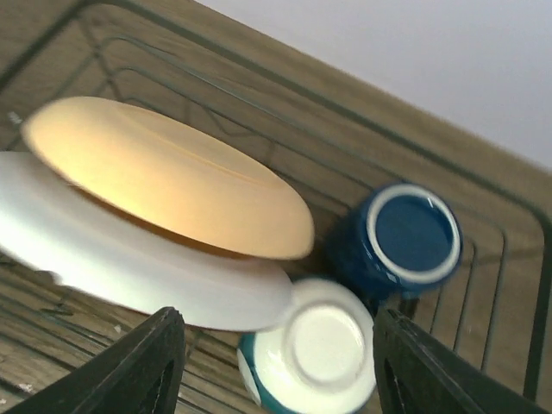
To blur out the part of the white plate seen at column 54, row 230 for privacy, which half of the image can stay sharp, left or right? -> right
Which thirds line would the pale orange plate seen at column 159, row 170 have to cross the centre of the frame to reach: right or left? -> right
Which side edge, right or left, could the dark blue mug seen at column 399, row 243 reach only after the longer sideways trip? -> left
